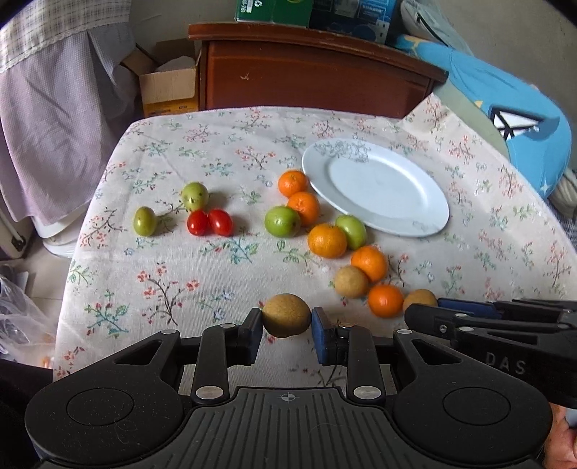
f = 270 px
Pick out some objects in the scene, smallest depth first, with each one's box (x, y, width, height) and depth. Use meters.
- orange citrus fruit: [367, 285, 37, 33], 0.195 m
- orange citrus fruit: [351, 246, 37, 36], 0.217 m
- green round fruit: [133, 206, 25, 31], 0.218 m
- orange citrus fruit: [307, 223, 40, 36], 0.227 m
- red cherry tomato: [187, 210, 22, 26], 0.231 m
- red cherry tomato: [208, 209, 25, 28], 0.234 m
- green round fruit: [264, 206, 37, 32], 0.235 m
- green round fruit: [181, 182, 28, 30], 0.242 m
- green round fruit: [335, 215, 32, 35], 0.245 m
- orange citrus fruit: [287, 192, 33, 35], 0.254 m
- orange citrus fruit: [278, 170, 30, 28], 0.278 m
- white oval plate: [302, 138, 147, 99], 0.333 m
- brown wooden cabinet: [189, 23, 258, 95], 0.358 m
- cardboard box: [139, 56, 60, 61], 0.456 m

